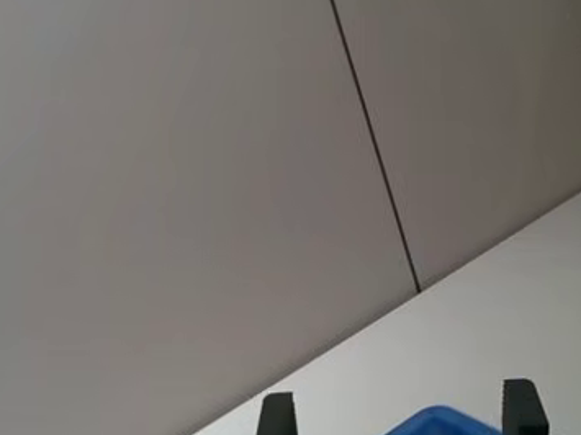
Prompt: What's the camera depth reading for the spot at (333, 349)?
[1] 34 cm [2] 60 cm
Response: [2] 60 cm

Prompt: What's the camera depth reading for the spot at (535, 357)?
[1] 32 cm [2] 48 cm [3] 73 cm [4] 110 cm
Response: [2] 48 cm

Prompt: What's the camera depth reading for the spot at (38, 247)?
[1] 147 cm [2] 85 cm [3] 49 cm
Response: [3] 49 cm

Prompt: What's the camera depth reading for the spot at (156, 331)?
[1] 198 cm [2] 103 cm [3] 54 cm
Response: [3] 54 cm

